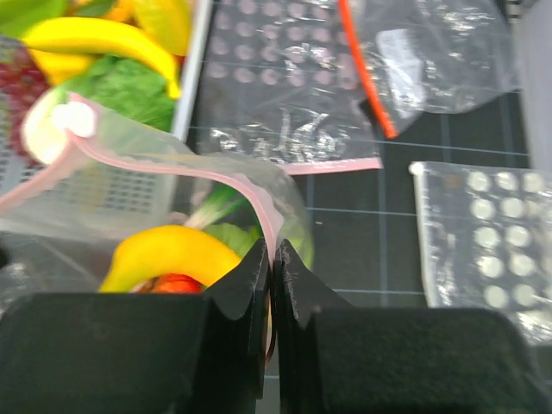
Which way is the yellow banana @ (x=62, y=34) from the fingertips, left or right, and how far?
left 22.8 centimeters
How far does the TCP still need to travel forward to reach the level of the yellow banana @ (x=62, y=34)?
28.6 centimeters
